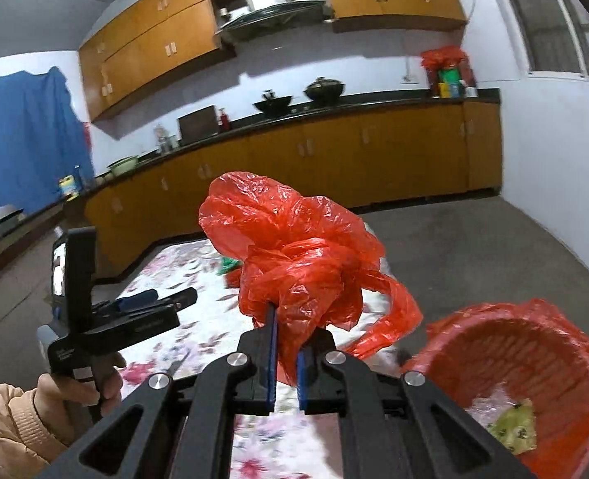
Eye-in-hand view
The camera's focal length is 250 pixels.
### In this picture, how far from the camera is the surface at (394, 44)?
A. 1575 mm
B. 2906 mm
A

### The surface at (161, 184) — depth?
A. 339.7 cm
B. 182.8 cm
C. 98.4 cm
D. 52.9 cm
B

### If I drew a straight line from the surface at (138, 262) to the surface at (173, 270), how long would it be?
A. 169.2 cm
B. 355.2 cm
A

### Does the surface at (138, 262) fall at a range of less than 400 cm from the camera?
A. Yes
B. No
A

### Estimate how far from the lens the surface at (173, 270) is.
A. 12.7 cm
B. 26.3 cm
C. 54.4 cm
C

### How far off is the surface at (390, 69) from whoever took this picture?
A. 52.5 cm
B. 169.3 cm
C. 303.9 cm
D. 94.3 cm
B

